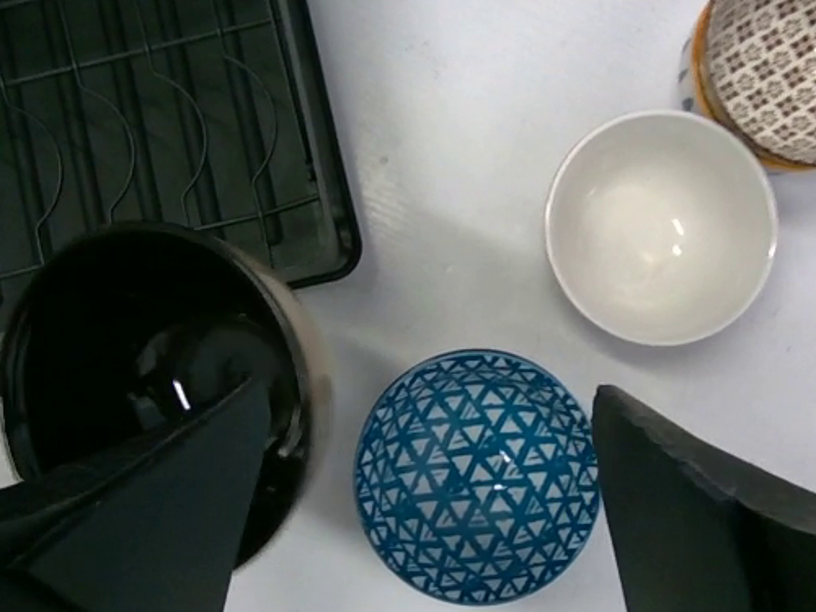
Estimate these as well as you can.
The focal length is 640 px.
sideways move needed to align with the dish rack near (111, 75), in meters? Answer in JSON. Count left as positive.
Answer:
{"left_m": 0.176}
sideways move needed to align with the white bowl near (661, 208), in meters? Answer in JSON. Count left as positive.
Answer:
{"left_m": -0.123}
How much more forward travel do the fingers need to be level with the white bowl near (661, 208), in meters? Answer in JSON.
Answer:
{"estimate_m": 0.197}
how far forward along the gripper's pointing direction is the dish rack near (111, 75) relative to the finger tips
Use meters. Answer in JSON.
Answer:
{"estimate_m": 0.233}
